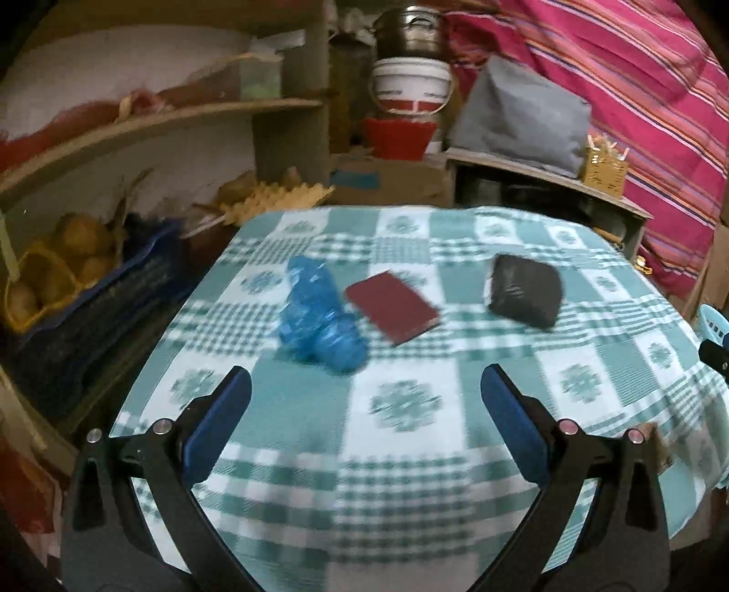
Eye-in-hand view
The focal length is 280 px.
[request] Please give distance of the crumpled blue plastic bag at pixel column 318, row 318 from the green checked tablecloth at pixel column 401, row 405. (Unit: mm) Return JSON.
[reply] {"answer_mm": 85}
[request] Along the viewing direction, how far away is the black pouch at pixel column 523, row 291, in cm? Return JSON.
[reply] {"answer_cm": 22.7}
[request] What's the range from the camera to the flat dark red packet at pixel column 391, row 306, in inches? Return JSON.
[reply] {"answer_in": 10.0}
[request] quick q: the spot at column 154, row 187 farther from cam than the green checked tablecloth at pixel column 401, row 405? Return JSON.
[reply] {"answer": true}
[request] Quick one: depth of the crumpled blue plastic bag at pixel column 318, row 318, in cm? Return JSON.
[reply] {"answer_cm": 20.2}
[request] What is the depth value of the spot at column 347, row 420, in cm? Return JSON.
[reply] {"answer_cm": 17.0}
